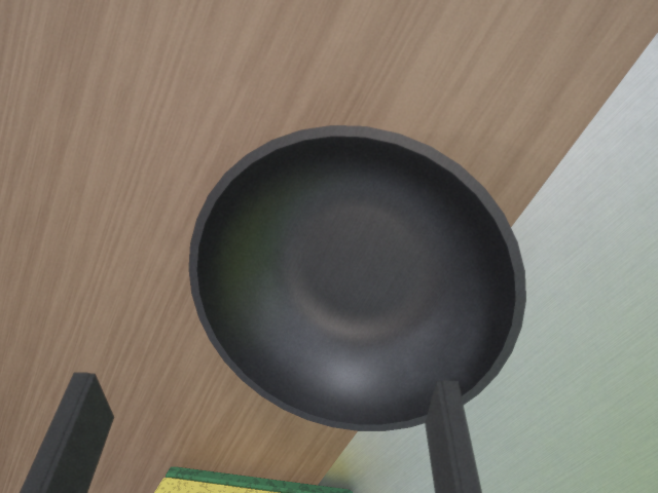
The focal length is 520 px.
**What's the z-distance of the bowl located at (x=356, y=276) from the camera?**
19.2 cm

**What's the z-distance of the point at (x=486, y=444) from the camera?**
21.4 cm

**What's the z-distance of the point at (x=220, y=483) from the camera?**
24.6 cm

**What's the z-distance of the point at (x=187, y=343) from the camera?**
22.6 cm

